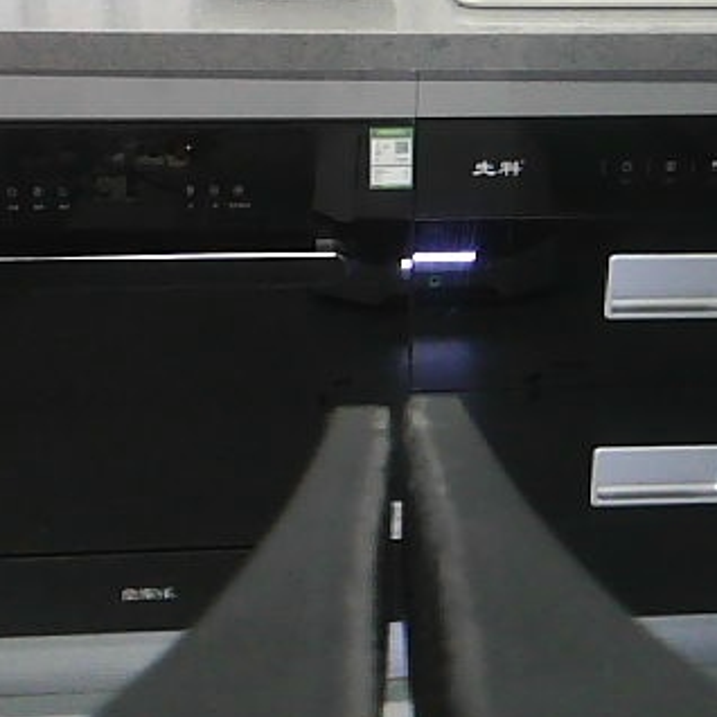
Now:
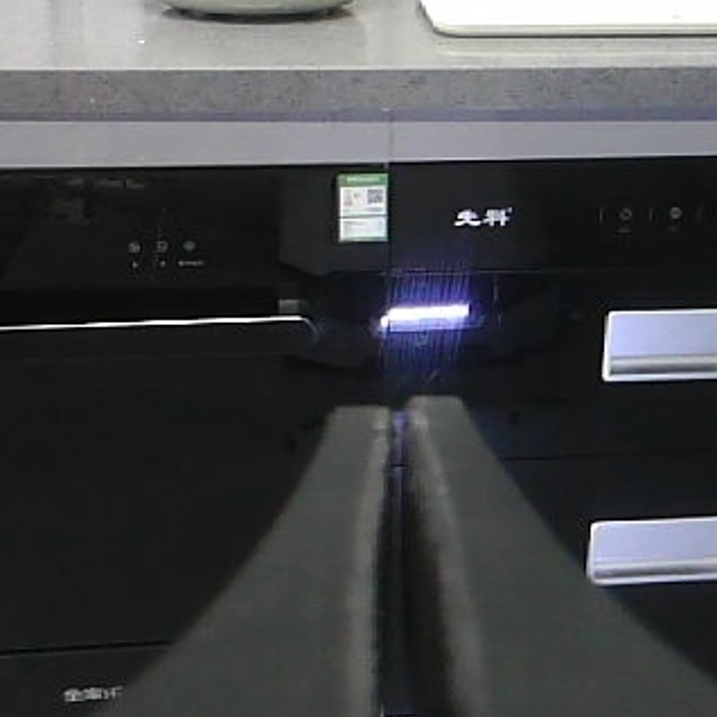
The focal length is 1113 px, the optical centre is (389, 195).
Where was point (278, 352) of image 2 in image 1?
[314, 287]
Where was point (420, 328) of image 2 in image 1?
[439, 269]
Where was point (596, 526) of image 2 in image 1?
[598, 451]
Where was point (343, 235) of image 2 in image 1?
[373, 182]
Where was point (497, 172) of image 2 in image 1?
[510, 127]
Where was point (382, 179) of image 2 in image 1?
[408, 132]
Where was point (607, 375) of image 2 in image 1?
[609, 313]
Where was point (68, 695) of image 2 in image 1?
[125, 594]
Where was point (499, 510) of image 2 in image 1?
on the gripper
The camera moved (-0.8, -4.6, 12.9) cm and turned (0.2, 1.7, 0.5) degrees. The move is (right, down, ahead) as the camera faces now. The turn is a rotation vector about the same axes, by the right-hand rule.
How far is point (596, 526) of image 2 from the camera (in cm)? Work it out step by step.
Same point in image 1: (598, 451)
Lens distortion: small
Without the rotation = (598, 451) rotated by (-0.2, -1.7, -0.5) degrees = (566, 452)
Disparity in y = 452 − 526 = -74 px
Pixels from centre = 452 − 195 = 257 px
Depth = (focal length × move down − pixels from centre × move ahead) / disparity = (1113 × (-4.6) − 257 × 12.9) / (-74) = (-5119.8 − 3315.3) / (-74) = -8435.1 / (-74) = 114.0 cm
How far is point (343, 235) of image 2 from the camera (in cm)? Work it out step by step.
Same point in image 1: (373, 182)
Lens distortion: small
Without the rotation = (373, 182) rotated by (-0.2, -1.7, -0.5) degrees = (340, 186)
Disparity in y = 186 − 235 = -49 px
Pixels from centre = 186 − 195 = -9 px
Depth = (focal length × move down − pixels from centre × move ahead) / disparity = (1113 × (-4.6) − (-9) × 12.9) / (-49) = (-5119.8 − (-116.1)) / (-49) = -5003.7 / (-49) = 102.1 cm
